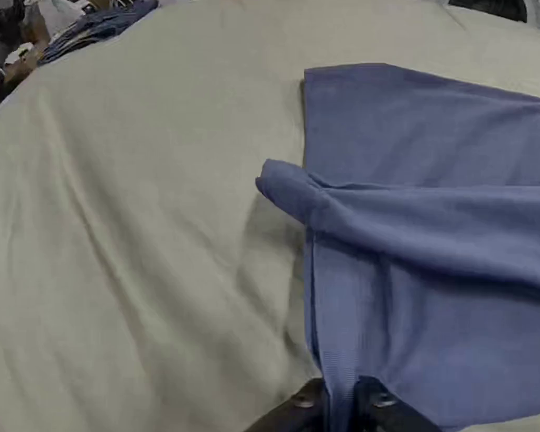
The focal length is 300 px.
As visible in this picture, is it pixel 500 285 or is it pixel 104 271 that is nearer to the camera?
pixel 500 285

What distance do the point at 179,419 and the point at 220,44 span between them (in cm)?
42.0

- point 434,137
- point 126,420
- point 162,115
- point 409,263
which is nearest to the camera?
point 126,420

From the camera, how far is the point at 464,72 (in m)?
0.280

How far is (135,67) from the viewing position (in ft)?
1.218

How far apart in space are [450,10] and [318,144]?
611 millimetres

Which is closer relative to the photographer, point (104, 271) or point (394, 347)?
point (394, 347)

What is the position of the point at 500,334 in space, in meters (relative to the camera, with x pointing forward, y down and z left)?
(0.123, 0.066, -0.128)

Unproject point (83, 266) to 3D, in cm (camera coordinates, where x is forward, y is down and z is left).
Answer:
(17.8, 2.9, 12.7)

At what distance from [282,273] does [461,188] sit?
0.443 ft

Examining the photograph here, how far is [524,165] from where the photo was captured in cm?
18.7

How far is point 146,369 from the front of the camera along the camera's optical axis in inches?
5.28

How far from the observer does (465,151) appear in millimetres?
201

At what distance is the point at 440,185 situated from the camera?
185 mm

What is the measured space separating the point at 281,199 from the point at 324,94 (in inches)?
4.86

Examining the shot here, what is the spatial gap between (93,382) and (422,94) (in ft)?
1.069

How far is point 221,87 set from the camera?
288 millimetres

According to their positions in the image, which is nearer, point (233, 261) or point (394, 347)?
point (394, 347)

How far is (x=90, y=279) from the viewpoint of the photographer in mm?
172

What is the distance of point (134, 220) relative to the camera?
7.62 inches

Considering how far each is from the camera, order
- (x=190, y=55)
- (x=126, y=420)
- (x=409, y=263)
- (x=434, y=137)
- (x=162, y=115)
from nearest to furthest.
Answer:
(x=126, y=420), (x=409, y=263), (x=434, y=137), (x=162, y=115), (x=190, y=55)

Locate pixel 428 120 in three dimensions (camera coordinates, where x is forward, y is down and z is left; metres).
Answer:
(0.222, -0.086, -0.130)

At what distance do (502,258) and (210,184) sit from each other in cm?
19.4
